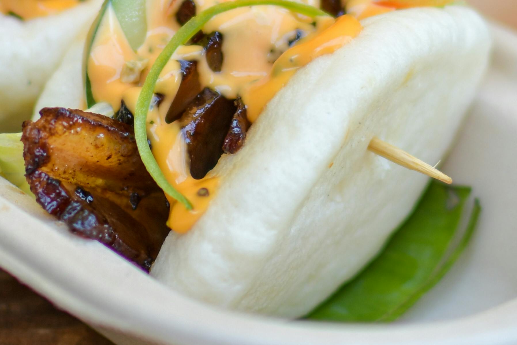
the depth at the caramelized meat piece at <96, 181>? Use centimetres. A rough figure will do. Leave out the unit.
39
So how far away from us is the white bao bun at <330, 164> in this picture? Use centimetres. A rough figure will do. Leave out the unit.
37
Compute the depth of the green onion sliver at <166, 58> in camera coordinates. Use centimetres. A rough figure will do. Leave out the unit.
39
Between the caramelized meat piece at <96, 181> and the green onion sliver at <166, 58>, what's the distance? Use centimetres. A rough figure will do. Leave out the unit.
3
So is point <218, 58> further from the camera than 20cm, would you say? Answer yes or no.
yes
